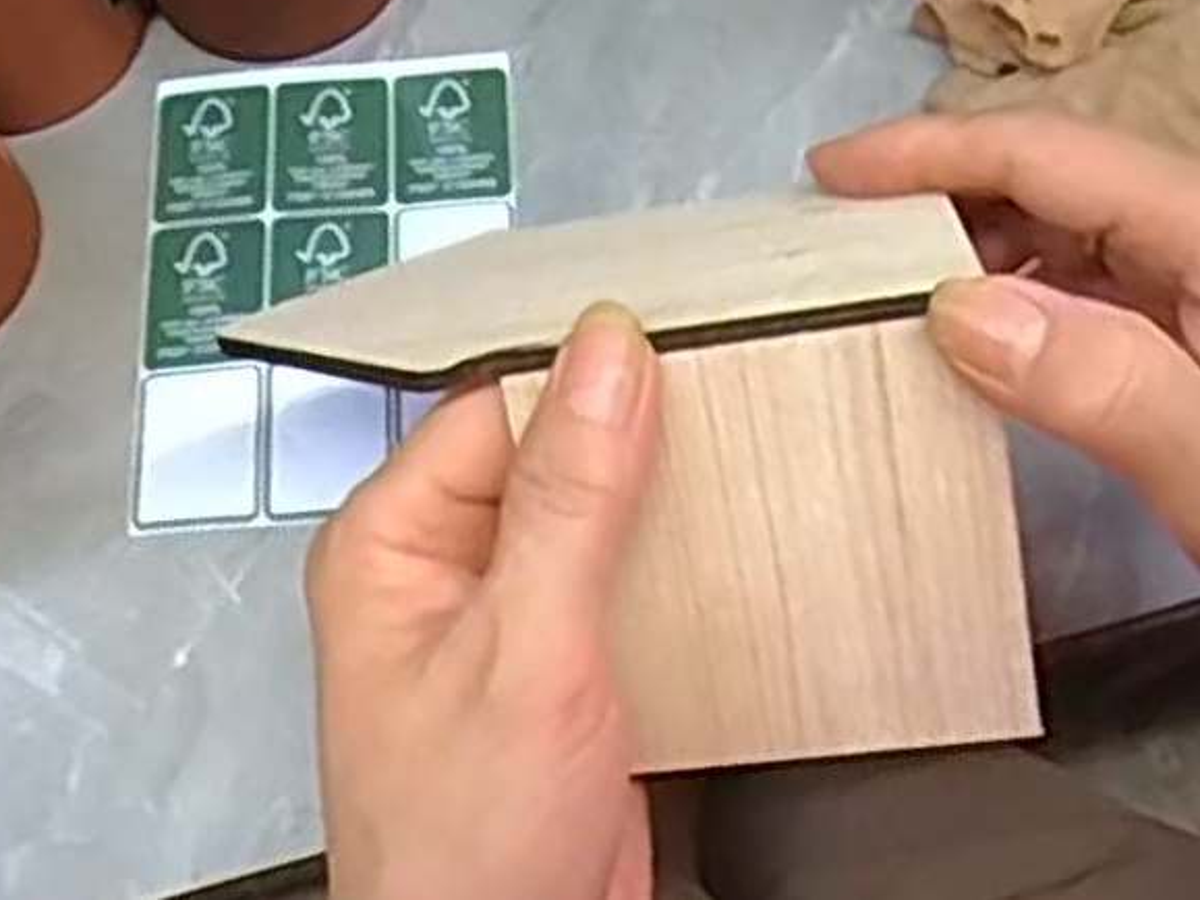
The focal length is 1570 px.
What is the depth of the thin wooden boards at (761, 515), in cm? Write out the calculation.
Edge pixels: (224, 350), (938, 355)
Actual size ≈ 14.5 cm
Size in the image = √((938 - 224)² + (355 - 350)²) = 714 px
Distance = focal length · actual size / size in the image = 1570 · 14.5 / 714 = 31.9 cm
